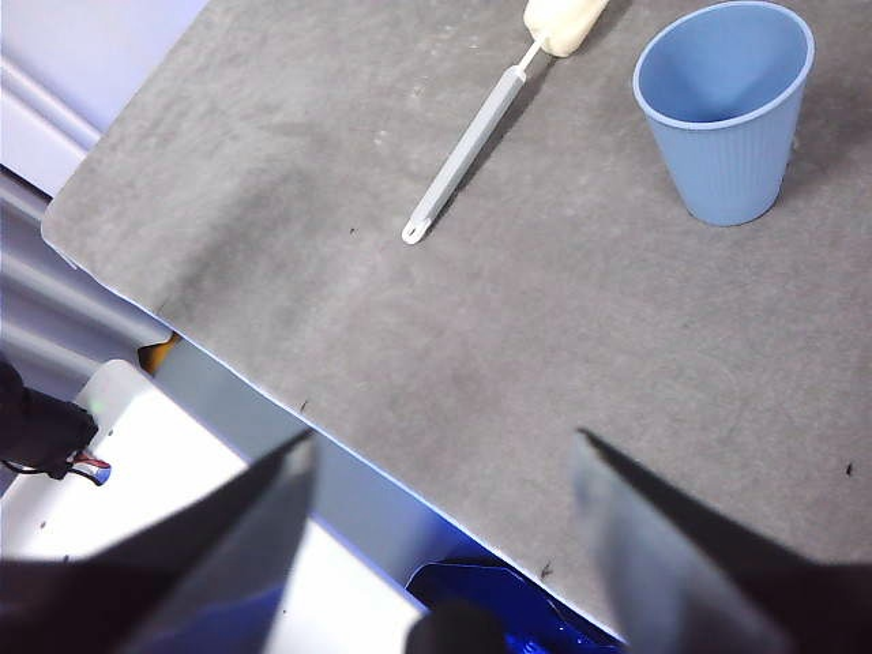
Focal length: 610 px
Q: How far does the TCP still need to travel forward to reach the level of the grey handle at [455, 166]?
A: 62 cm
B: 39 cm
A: B
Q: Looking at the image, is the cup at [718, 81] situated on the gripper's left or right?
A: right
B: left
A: A
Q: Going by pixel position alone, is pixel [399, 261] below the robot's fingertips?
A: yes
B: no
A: B
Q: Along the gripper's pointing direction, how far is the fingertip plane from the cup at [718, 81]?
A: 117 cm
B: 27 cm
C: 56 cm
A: B
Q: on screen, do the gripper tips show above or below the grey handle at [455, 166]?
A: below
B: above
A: A
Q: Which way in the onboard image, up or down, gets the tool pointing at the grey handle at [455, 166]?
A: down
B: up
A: B
